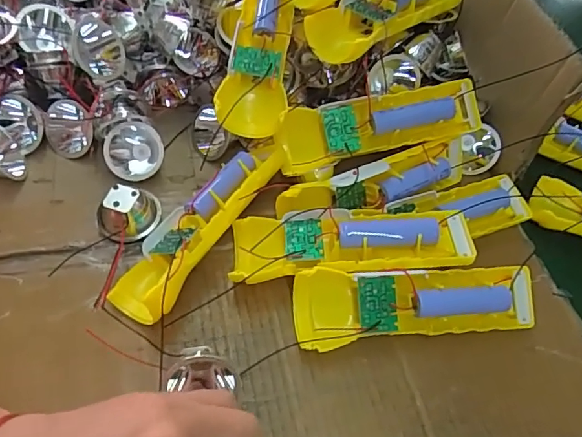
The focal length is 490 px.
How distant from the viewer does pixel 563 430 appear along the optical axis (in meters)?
0.288

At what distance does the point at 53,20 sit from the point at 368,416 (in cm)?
35.9

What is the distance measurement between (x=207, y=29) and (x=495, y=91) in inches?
9.27

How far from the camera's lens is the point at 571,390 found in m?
0.303

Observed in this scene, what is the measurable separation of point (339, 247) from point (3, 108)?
0.852 ft

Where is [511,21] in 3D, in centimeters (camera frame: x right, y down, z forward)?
(16.5, -14.7, 36.7)

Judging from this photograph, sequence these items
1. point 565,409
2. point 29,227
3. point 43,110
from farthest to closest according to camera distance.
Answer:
point 43,110 → point 29,227 → point 565,409

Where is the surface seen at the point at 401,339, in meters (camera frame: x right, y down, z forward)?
(0.072, 0.078, 0.319)

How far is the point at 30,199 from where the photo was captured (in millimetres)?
352

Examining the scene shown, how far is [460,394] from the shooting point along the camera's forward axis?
30.1 centimetres

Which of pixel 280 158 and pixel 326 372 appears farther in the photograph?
pixel 280 158

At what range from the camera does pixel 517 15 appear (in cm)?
36.2

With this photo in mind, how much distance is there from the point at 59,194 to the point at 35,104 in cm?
7.4

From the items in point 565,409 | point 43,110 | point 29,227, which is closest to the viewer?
point 565,409

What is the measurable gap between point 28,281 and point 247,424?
18.7cm

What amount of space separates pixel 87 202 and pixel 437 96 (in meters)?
0.267

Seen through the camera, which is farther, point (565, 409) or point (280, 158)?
point (280, 158)

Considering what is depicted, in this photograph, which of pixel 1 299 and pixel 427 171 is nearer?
pixel 1 299

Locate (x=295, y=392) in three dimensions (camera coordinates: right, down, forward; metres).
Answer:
(0.003, 0.106, 0.298)

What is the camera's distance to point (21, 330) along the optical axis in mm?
311

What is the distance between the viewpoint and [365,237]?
314mm

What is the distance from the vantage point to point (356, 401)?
0.296m

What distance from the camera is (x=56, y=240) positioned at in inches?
13.20
